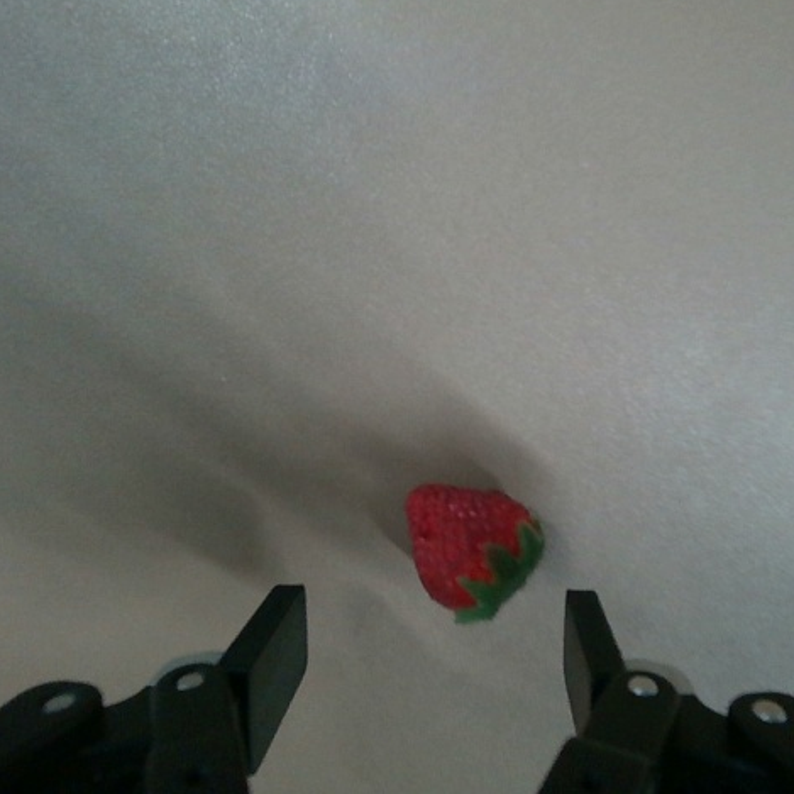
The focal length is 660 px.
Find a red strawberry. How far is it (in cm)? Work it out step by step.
Location: (476, 539)
Opposite edges: (474, 490), (474, 620)
Size in pixels = 620 - 490 = 130 px
Actual size ≈ 3.1 cm
Distance = focal length * actual size / size in pixels = 660 * 3.1 / 130 = 15.7 cm
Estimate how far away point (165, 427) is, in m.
0.162
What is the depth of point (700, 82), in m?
0.153
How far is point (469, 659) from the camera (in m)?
0.177
